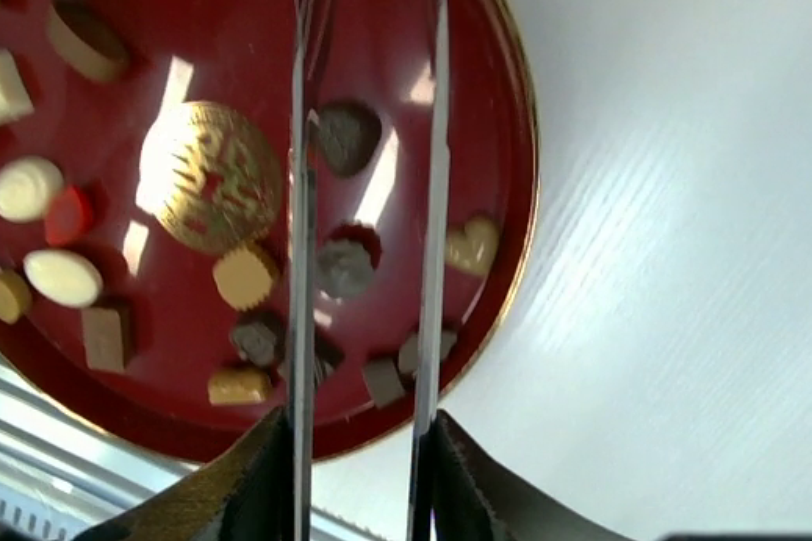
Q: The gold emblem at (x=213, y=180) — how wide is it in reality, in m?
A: about 0.071 meters
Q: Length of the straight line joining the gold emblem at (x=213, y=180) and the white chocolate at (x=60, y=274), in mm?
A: about 93 millimeters
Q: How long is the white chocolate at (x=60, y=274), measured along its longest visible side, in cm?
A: about 4.1 centimeters
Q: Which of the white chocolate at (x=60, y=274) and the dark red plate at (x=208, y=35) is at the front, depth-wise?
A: the dark red plate
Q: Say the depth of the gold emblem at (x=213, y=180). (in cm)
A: about 29.2 centimeters
